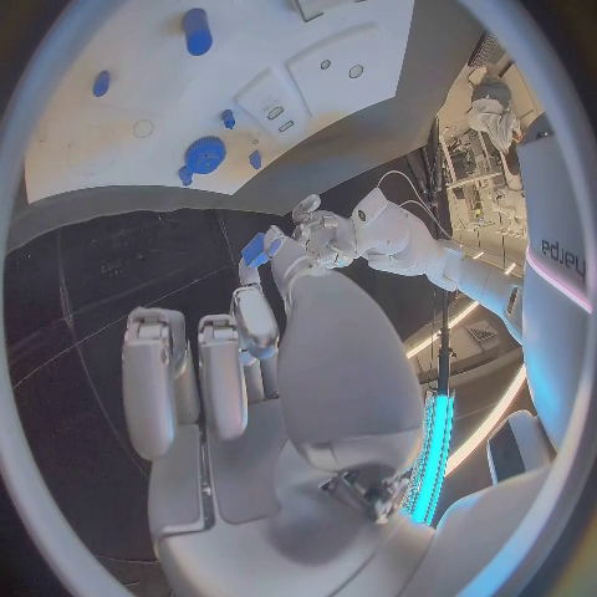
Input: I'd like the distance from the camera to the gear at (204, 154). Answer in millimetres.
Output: 180
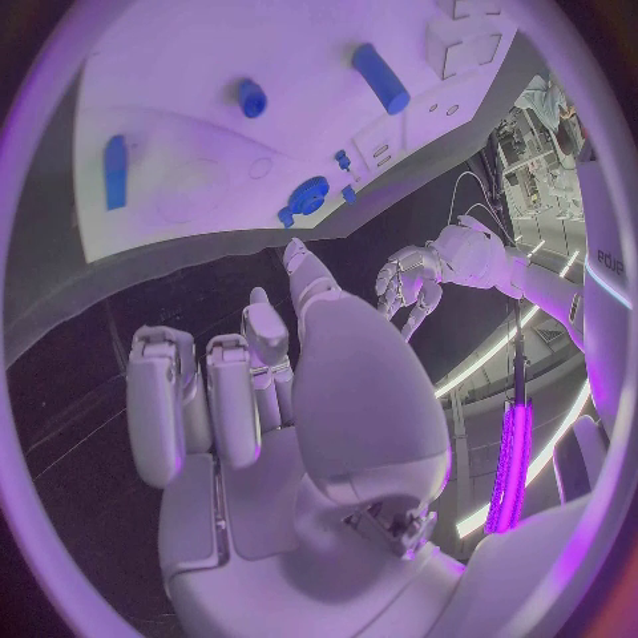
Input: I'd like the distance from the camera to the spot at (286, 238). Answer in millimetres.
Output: 357
